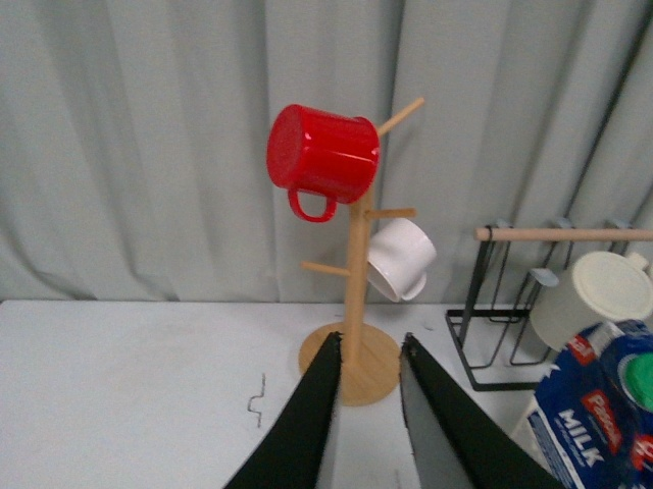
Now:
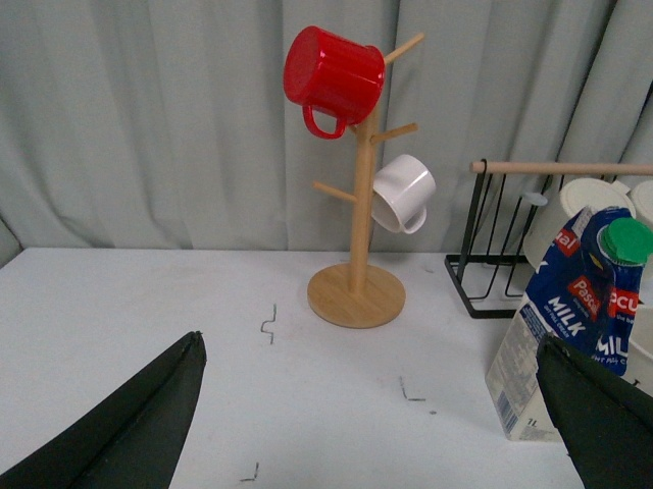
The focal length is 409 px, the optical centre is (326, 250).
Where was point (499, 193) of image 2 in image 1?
[505, 251]
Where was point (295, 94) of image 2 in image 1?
[279, 177]
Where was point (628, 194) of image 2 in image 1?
[645, 269]
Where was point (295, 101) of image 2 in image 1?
[279, 185]
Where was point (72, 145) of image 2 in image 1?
[45, 204]
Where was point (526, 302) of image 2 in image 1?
[535, 408]
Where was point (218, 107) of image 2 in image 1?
[200, 167]
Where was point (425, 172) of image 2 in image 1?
[424, 238]
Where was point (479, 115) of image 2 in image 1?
[483, 172]
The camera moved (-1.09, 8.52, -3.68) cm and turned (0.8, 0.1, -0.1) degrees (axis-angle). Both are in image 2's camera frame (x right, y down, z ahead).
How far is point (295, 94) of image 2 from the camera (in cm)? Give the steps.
Match in image 1: (279, 177)
Lens distortion: small
With the camera's turn undone = (279, 177) rotated by (-0.8, -0.1, 0.1) degrees = (279, 183)
Shift in y = 183 − 94 = 89 px
Pixels from centre = 183 − 250 = -67 px
Depth = (focal length × move down − pixels from centre × move ahead) / shift = (409 × 8.52 − (-67) × (-3.68)) / 89 = (3484.68 − 246.56) / 89 = 3238.12 / 89 = 36.4 cm
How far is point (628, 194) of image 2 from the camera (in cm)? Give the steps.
Match in image 1: (645, 269)
Lens distortion: small
With the camera's turn undone = (645, 269) rotated by (-0.8, -0.1, 0.1) degrees = (644, 275)
Shift in y = 275 − 194 = 81 px
Pixels from centre = 275 − 250 = 25 px
Depth = (focal length × move down − pixels from centre × move ahead) / shift = (409 × 8.52 − 25 × (-3.68)) / 81 = (3484.68 − (-92)) / 81 = 3576.68 / 81 = 44.2 cm
